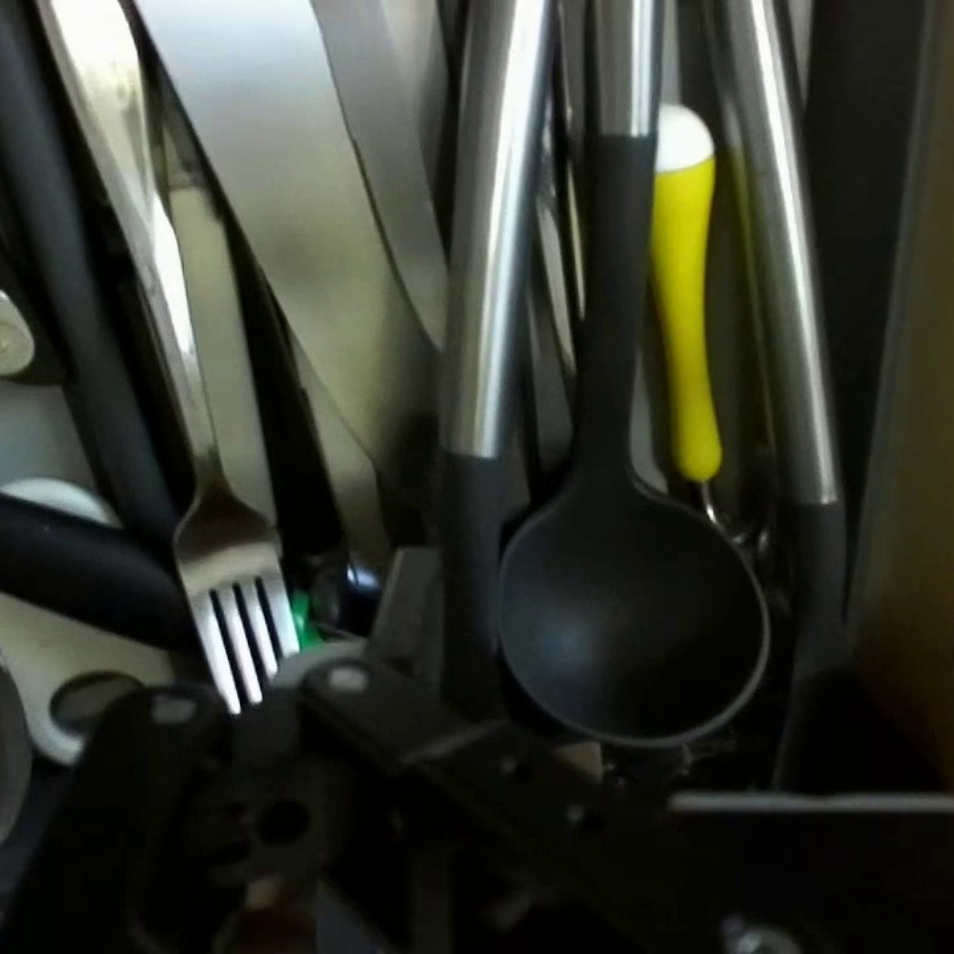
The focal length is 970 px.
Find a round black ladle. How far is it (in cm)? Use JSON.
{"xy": [634, 607], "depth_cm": 30.7}
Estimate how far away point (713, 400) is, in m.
0.303
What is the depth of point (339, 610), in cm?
30.0
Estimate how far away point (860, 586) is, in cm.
33.2
